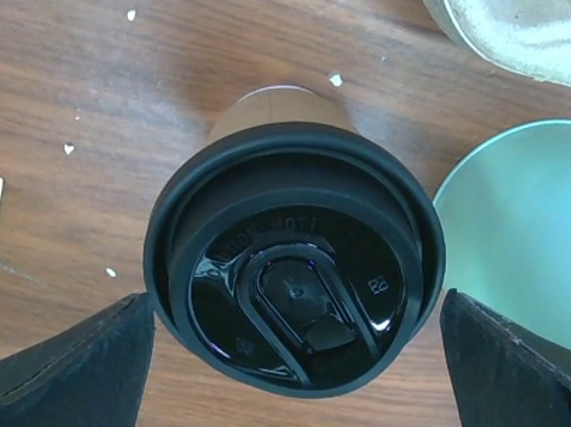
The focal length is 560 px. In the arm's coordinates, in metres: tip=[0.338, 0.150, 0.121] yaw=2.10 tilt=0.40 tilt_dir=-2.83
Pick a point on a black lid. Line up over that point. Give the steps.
Black lid: at (294, 268)
Spot straight below the gripper: (295, 298)
Gap right in the picture ≈ -0.001 m
Gap up in the picture ≈ 0.016 m
Picture right, in the arm's axes = (cos(yaw), sin(yaw)) = (cos(2.10), sin(2.10)) = (-0.505, 0.863)
Picture up, in the arm's axes = (-sin(yaw), cos(yaw)) = (-0.863, -0.505)
Move = gap right * picture right + gap up * picture up = -0.001 * (-0.505, 0.863) + 0.016 * (-0.863, -0.505) = (-0.013, -0.009) m
Target = tip + move = (0.338, 0.150) + (-0.013, -0.009) = (0.325, 0.141) m
Length of the move = sqrt((-0.013)^2 + (-0.009)^2) = 0.016 m
Lined up already (within 0.02 m)? 0.016 < 0.02, so yes
